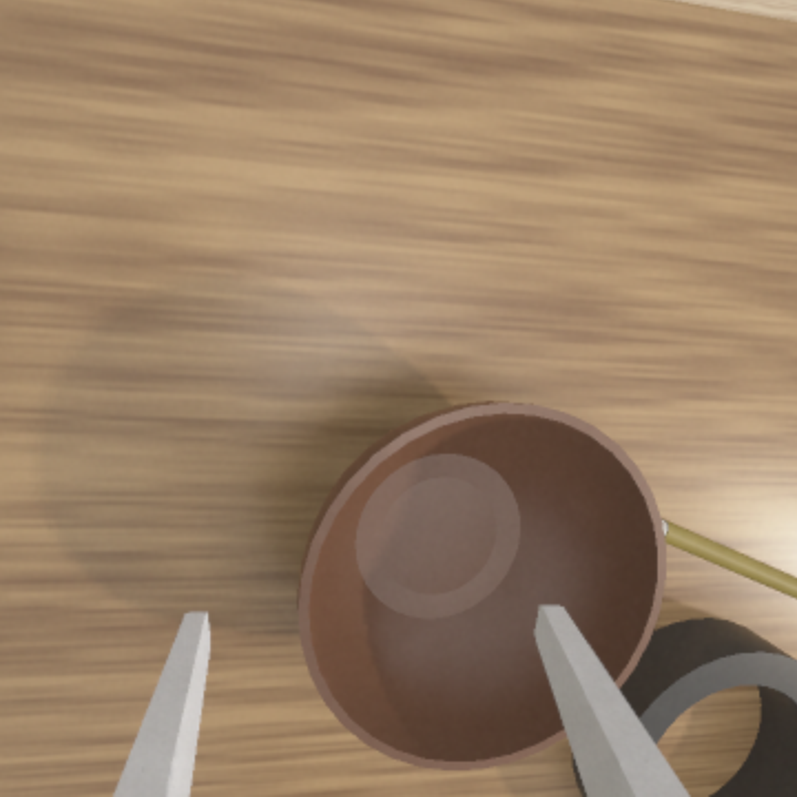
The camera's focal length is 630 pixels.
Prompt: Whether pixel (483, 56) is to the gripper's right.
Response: Yes

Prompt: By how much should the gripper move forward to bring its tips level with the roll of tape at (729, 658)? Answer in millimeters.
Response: 68 mm

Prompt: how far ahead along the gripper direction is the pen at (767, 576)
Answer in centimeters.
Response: 9.4 cm

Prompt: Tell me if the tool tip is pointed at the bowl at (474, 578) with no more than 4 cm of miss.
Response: No

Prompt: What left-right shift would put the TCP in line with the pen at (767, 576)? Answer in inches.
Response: Right by 6.7 in

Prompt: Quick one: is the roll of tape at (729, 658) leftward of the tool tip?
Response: No

